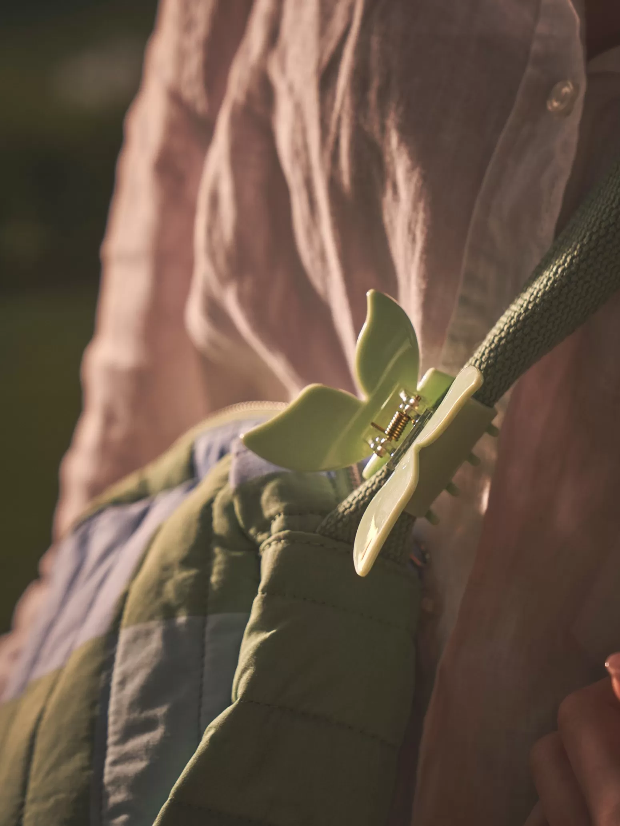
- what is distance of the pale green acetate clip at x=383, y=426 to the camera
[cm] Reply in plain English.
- The depth at the pale green acetate clip at x=383, y=426 is 34.8 cm.
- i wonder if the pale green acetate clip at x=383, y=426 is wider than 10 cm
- no
